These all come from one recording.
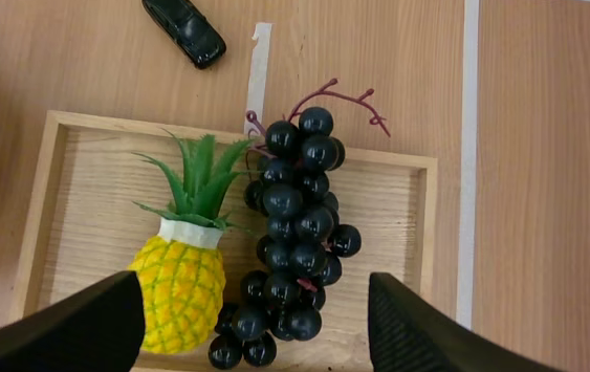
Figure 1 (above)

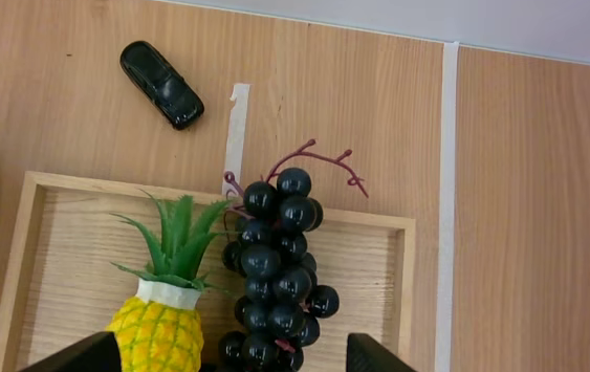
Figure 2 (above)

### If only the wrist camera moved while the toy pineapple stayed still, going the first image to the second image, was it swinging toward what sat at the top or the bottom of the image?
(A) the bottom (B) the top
(B) the top

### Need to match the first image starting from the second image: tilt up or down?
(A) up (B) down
(B) down

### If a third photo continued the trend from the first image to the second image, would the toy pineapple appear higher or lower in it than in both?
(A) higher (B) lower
(B) lower

